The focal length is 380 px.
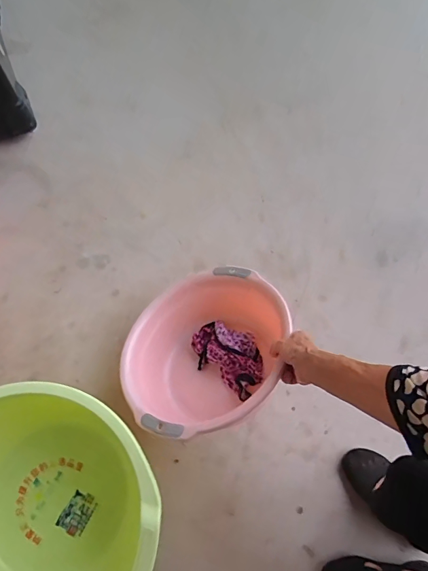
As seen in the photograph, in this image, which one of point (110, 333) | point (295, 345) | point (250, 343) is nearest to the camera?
point (295, 345)

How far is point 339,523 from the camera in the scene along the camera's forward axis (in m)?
0.745

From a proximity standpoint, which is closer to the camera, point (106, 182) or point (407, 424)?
point (407, 424)

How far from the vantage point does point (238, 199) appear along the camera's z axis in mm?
935

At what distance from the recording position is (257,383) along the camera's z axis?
70.2 centimetres

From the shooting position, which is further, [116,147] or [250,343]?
[116,147]

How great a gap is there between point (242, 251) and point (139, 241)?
246 mm

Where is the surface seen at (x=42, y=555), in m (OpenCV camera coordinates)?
(-0.323, 0.509, 0.721)

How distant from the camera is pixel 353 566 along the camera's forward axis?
704 mm

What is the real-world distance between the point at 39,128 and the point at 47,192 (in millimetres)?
177

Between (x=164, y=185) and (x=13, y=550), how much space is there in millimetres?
797

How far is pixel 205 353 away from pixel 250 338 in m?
0.095

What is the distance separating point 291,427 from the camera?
0.801 metres

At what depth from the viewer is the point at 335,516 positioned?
748 mm

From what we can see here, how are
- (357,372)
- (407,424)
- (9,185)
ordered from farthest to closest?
(9,185), (357,372), (407,424)

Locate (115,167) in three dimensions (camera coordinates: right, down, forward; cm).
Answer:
(-23.5, -28.2, 91.6)

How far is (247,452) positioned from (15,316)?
57.4 centimetres

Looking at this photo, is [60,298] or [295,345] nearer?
[295,345]

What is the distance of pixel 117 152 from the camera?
0.918 meters

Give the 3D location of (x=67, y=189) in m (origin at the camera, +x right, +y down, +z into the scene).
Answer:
(-0.355, -0.231, 0.927)

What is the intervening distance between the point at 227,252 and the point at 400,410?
1.915 feet

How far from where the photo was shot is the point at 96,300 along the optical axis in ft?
2.805

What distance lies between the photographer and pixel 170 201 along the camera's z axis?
918mm
